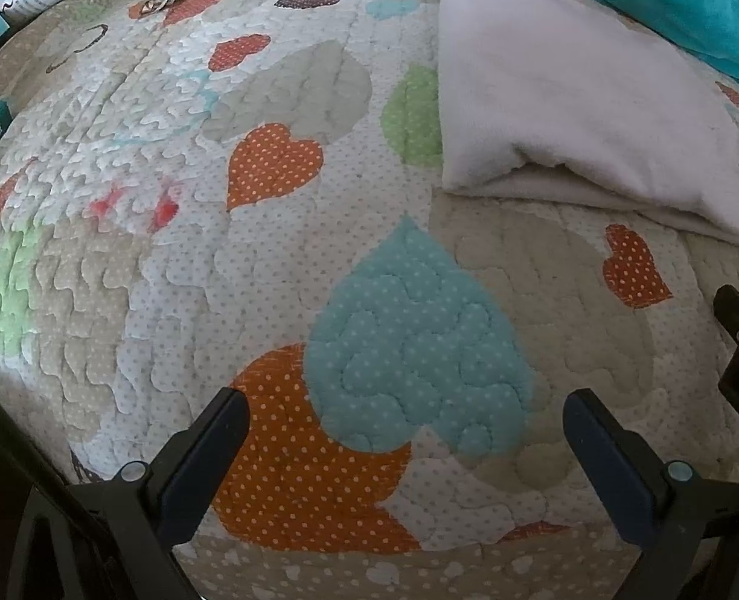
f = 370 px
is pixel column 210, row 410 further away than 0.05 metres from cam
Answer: Yep
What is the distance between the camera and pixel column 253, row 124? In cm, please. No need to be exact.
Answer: 20 centimetres
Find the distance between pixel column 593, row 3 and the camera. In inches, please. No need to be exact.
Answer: 11 inches
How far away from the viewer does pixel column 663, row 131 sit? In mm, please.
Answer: 137 millimetres
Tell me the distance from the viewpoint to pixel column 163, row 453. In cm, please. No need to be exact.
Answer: 8 centimetres
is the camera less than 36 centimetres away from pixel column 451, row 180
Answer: Yep
